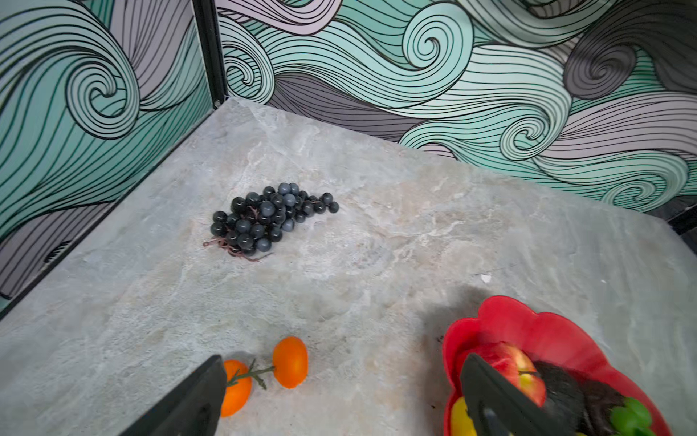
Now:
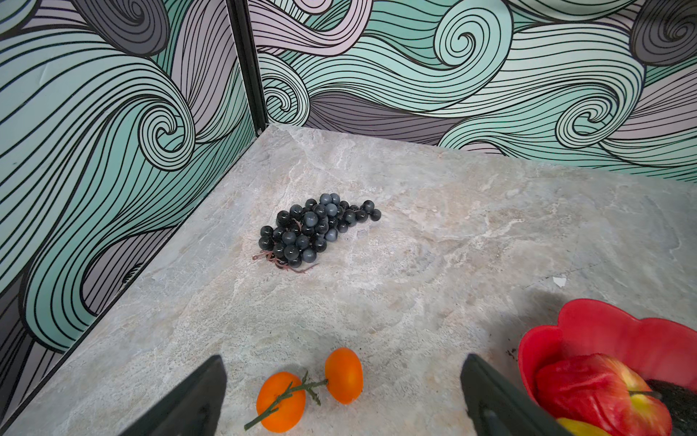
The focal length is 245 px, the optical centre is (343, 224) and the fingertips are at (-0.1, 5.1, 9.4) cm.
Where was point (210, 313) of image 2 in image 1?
[153, 300]
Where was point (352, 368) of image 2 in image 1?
[299, 356]
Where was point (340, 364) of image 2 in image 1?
[288, 352]
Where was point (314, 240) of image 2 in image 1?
[270, 230]
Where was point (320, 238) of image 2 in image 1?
[276, 228]
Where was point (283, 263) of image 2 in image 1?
[236, 251]
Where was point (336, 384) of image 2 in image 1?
[282, 371]
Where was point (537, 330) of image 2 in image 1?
[461, 321]
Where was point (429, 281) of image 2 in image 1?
[377, 273]
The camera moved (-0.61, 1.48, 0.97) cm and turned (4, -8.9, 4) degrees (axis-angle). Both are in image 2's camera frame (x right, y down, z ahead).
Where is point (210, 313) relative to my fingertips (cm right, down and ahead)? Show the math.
Same point in image 1: (153, 300)
Lens distortion: small
Without the rotation = (153, 300) rotated by (-4, 8.9, -4) degrees = (210, 322)
Disparity in y = 322 - 313 = 9 px, too small to triangulate
Estimated depth ~ 28.9 cm
Right of the camera ~ -15.7 cm
Down from the camera ~ 9.9 cm
Offset = (right, down, depth) - fingertips = (-15.7, 9.9, 28.9) - (-0.1, 5.1, 9.4) = (-15.6, 4.8, 19.5) cm
Between the fingers? no
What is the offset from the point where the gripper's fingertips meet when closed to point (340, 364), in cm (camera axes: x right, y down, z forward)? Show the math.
Same point in image 1: (288, 352)
Lens distortion: small
Without the rotation = (288, 352) rotated by (-4, 8.9, -4) degrees = (335, 374)
Disparity in y = 374 - 364 = 10 px
Pixels from centre = 374 - 224 = 150 px
Depth = (focal length * move down - pixels from centre * move ahead) / disparity = (245 * 1.48 - 150 * 0.97) / 10 = (362.6 - 145.5) / 10 = 217.1 / 10 = 21.7 cm
Right of the camera ~ -0.3 cm
Down from the camera ~ 11.6 cm
Offset = (right, down, depth) - fingertips = (-0.3, 11.6, 21.7) - (-0.1, 5.1, 9.4) = (-0.2, 6.5, 12.3) cm
Between the fingers? no
